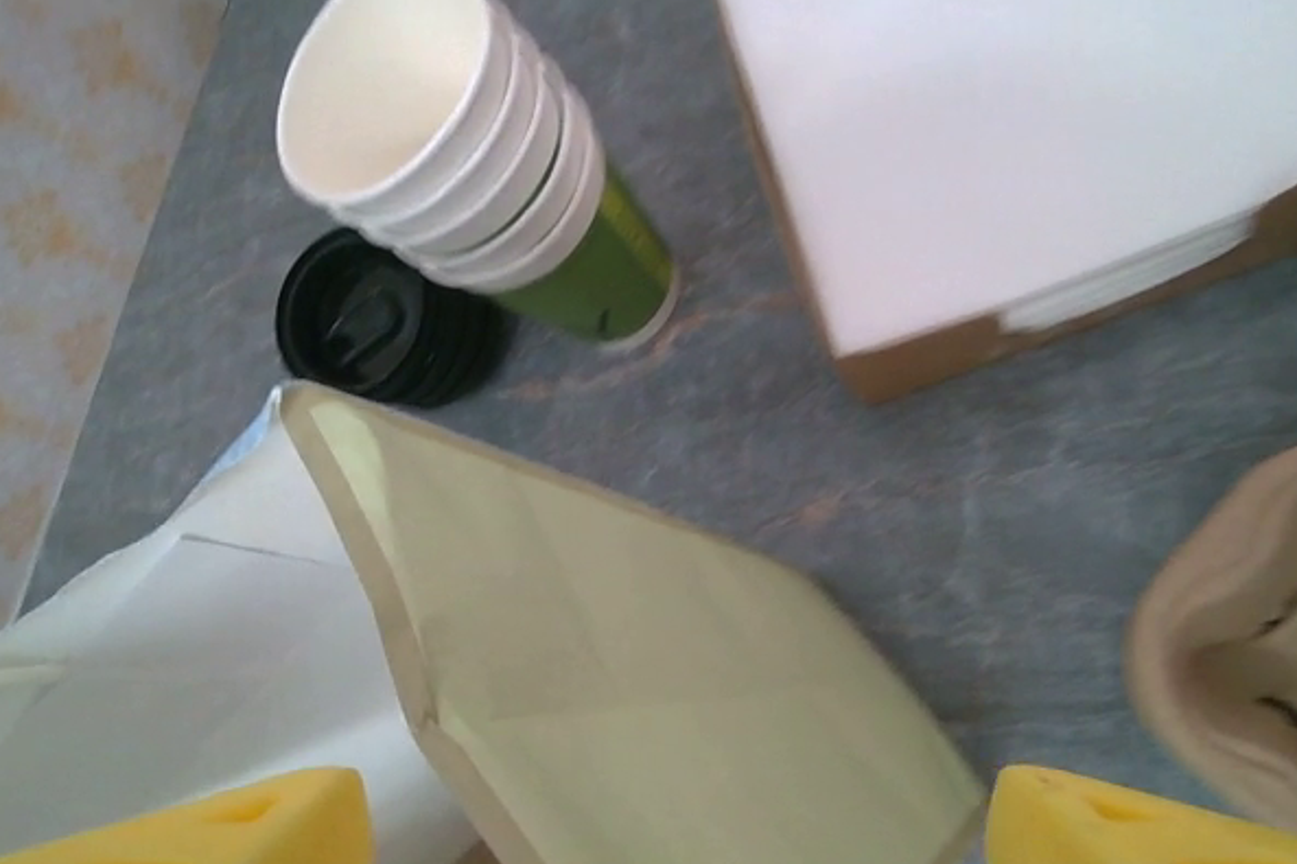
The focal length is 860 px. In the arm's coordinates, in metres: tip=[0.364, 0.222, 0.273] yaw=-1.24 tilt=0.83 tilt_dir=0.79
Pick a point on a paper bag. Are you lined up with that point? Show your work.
Paper bag: at (700, 775)
Spot straight below the gripper: (978, 746)
Gap right in the picture ≈ -0.015 m
Gap up in the picture ≈ 0.000 m
Picture right, in the arm's axes = (cos(yaw), sin(yaw)) = (cos(-1.24), sin(-1.24)) = (0.325, -0.946)
Picture up, in the arm's axes = (-sin(yaw), cos(yaw)) = (0.946, 0.325)
Move = gap right · picture right + gap up · picture up = -0.015 · (0.325, -0.946) + 0.000 · (0.946, 0.325) = (-0.005, 0.014) m
Target = tip + move = (0.364, 0.222) + (-0.005, 0.014) = (0.359, 0.236) m
Distance to move = √((-0.005)² + 0.014²) = 0.015 m
Lined up (within 0.02 m)? 0.015 < 0.02, so yes
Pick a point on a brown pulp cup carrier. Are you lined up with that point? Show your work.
Brown pulp cup carrier: at (1245, 648)
Spot straight below the gripper: (978, 746)
Gap right in the picture ≈ 0.084 m
Gap up in the picture ≈ 0.029 m
Picture right, in the arm's axes = (cos(yaw), sin(yaw)) = (cos(-1.24), sin(-1.24)) = (0.325, -0.946)
Picture up, in the arm's axes = (-sin(yaw), cos(yaw)) = (0.946, 0.325)
Move = gap right · picture right + gap up · picture up = 0.084 · (0.325, -0.946) + 0.029 · (0.946, 0.325) = (0.055, -0.070) m
Target = tip + move = (0.364, 0.222) + (0.055, -0.070) = (0.419, 0.152) m
Distance to move = √(0.055² + (-0.070)²) = 0.089 m
Lined up (within 0.02 m)? 0.089 ≥ 0.02, so no
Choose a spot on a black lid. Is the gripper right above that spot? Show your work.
Black lid: at (370, 331)
Spot straight below the gripper: (978, 746)
Gap right in the picture ≈ -0.269 m
Gap up in the picture ≈ 0.200 m
Picture right, in the arm's axes = (cos(yaw), sin(yaw)) = (cos(-1.24), sin(-1.24)) = (0.325, -0.946)
Picture up, in the arm's axes = (-sin(yaw), cos(yaw)) = (0.946, 0.325)
Move = gap right · picture right + gap up · picture up = -0.269 · (0.325, -0.946) + 0.200 · (0.946, 0.325) = (0.102, 0.319) m
Target = tip + move = (0.364, 0.222) + (0.102, 0.319) = (0.466, 0.541) m
Distance to move = √(0.102² + 0.319²) = 0.335 m
Lined up (within 0.02 m)? 0.335 ≥ 0.02, so no
